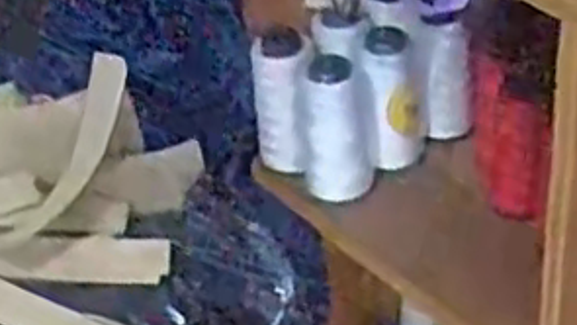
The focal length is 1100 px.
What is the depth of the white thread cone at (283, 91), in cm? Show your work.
Endpoints: (282, 26), (274, 171)
True size: about 11.2 cm
Size in the image = sqrt((282 - 274)^2 + (171 - 26)^2) = 145 px
Distance = focal length * true size / size in the image = 1100 * 11.2 / 145 = 85.0 cm
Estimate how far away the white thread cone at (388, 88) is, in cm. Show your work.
Endpoints: (383, 26), (401, 169)
True size: about 11.1 cm
Size in the image = sqrt((401 - 383)^2 + (169 - 26)^2) = 144 px
Distance = focal length * true size / size in the image = 1100 * 11.1 / 144 = 84.8 cm
